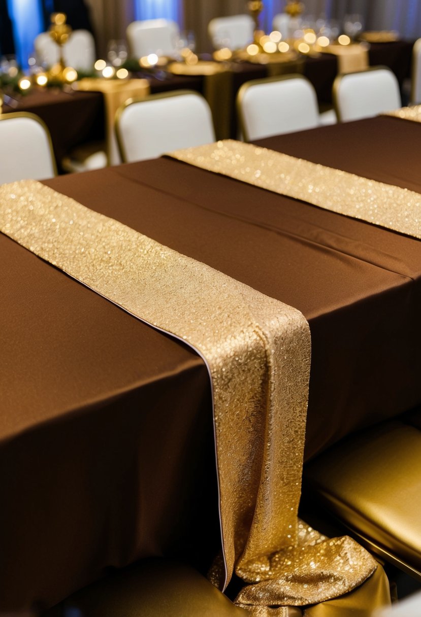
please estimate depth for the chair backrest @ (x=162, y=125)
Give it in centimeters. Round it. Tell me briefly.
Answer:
Approximately 426 centimeters.
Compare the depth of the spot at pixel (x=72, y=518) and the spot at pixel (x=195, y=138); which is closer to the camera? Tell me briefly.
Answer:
The spot at pixel (x=72, y=518).
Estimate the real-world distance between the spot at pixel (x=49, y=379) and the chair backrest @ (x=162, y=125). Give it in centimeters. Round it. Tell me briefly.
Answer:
~183 centimeters
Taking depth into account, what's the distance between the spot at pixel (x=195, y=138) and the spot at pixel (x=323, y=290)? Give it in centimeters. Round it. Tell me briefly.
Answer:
About 161 centimeters.
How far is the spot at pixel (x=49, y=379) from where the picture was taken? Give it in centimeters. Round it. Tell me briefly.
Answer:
Roughly 270 centimeters.
